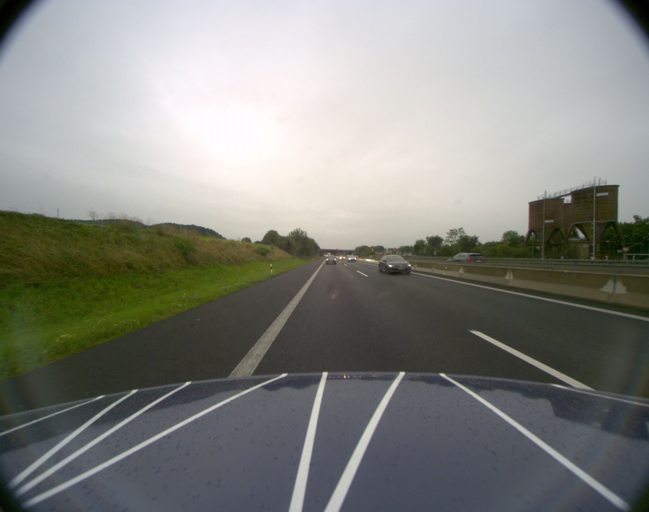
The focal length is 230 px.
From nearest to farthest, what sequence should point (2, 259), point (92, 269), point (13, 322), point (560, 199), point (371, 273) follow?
point (13, 322), point (2, 259), point (92, 269), point (371, 273), point (560, 199)

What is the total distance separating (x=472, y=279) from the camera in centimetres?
1204

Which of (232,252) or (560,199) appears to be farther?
(560,199)

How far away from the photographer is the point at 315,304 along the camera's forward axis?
25.8 feet

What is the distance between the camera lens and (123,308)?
25.2 feet

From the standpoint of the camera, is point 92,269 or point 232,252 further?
point 232,252

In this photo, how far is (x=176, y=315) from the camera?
6.87 m

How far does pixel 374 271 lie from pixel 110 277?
1841cm

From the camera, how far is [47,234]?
886 cm

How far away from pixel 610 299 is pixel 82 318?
48.8 feet

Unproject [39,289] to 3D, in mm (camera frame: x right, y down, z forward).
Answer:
(-8542, 922, 6813)

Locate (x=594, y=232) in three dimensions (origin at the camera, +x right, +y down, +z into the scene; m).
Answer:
(53.12, -5.12, 45.07)

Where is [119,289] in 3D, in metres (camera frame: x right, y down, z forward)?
(-8.01, 1.19, 8.86)

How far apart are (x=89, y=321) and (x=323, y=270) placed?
745 inches

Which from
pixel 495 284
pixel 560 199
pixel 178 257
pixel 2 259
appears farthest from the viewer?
pixel 560 199

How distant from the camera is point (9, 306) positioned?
585 cm

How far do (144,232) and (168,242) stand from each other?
55.6 inches

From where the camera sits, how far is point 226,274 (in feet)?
56.0

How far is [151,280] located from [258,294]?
5096 millimetres

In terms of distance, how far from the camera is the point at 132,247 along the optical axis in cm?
1204

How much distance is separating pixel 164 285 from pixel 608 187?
72659 millimetres

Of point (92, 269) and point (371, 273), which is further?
point (371, 273)

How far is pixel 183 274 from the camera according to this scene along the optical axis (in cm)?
1314
